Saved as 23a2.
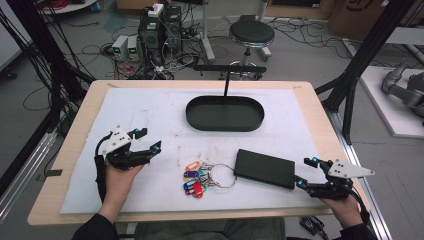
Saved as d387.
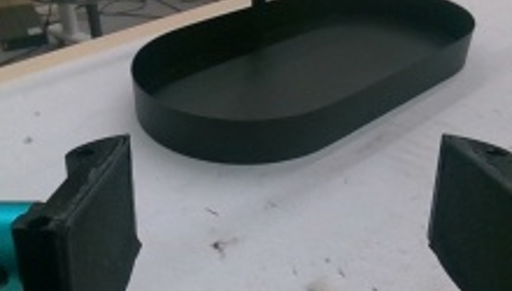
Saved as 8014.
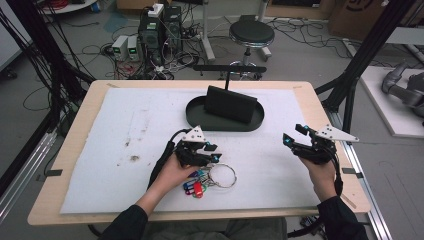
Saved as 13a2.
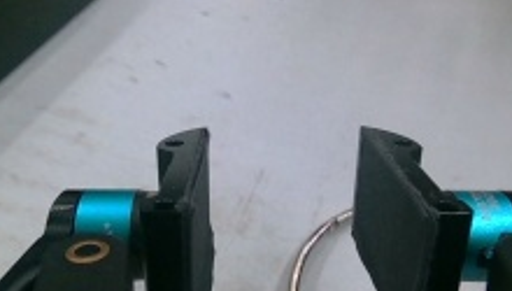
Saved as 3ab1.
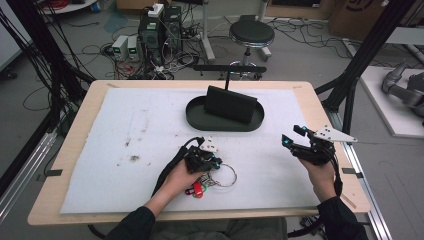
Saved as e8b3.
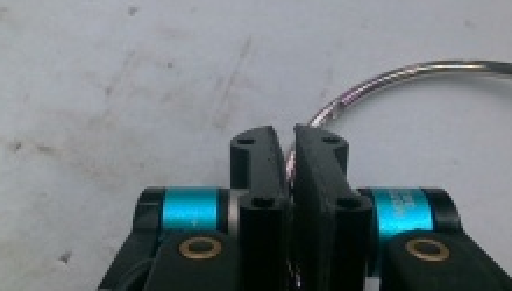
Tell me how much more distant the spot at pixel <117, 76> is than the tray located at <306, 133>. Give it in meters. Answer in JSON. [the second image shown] {"estimate_m": 0.101}
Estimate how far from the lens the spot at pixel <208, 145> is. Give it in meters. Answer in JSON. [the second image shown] {"estimate_m": 0.291}
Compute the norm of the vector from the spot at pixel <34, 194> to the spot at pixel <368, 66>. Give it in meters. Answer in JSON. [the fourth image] {"estimate_m": 0.150}
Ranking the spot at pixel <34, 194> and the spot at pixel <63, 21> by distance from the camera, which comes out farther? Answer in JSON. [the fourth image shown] {"estimate": "spot at pixel <63, 21>"}
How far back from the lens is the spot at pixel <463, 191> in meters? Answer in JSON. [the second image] {"estimate_m": 0.099}
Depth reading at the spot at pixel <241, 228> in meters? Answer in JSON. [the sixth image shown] {"estimate_m": 0.076}
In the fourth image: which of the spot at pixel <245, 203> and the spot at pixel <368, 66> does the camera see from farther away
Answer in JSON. {"estimate": "spot at pixel <368, 66>"}
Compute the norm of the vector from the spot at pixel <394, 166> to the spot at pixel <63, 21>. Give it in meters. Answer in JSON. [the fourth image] {"estimate_m": 0.177}
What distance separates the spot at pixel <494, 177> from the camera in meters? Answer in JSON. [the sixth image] {"estimate_m": 0.118}
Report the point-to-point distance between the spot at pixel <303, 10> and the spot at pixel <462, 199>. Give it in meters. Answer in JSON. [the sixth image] {"estimate_m": 0.065}
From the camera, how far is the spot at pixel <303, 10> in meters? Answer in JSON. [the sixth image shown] {"estimate_m": 0.141}
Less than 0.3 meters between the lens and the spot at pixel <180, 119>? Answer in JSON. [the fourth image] {"estimate": true}
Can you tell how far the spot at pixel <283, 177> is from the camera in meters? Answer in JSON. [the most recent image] {"estimate_m": 0.086}
